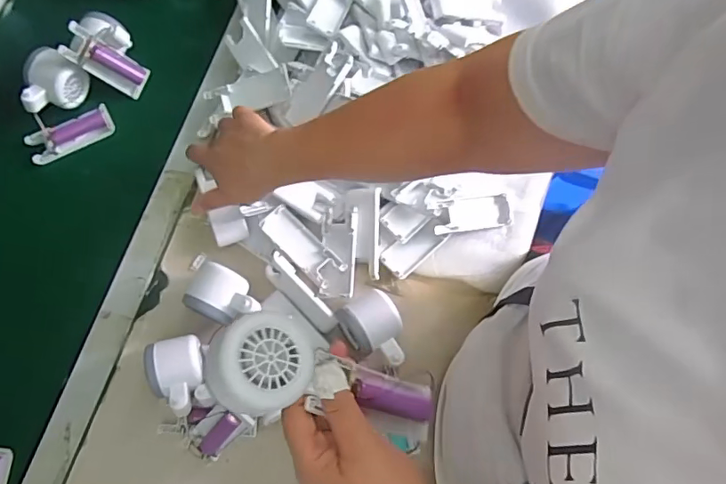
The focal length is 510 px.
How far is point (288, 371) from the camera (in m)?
0.307
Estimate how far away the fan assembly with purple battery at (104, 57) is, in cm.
61.4
